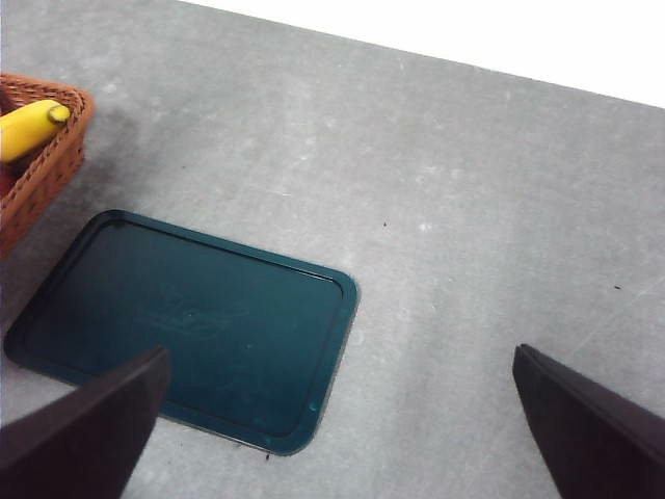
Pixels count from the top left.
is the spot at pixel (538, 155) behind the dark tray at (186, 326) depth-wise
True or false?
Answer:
true
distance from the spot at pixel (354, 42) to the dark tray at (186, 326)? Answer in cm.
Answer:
approximately 45.3 centimeters
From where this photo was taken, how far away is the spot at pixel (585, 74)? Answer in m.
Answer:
approximately 0.600 meters
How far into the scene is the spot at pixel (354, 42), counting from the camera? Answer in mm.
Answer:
approximately 647 millimeters
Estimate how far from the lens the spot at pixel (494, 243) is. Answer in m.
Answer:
approximately 0.470 meters
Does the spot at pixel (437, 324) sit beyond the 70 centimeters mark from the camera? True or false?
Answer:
false
